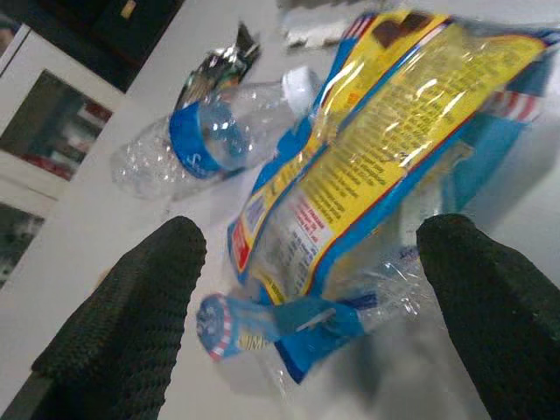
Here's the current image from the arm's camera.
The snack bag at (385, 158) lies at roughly 11.4 centimeters from the camera.
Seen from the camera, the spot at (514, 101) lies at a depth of 10.8 centimeters.
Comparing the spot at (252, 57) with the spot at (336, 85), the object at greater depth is the spot at (252, 57).
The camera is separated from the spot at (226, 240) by 21.0 centimeters.
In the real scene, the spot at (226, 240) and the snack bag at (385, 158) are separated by 12.1 centimeters, point to point.
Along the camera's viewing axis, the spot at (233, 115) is 21.0 centimeters out.
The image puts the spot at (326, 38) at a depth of 23.1 centimeters.
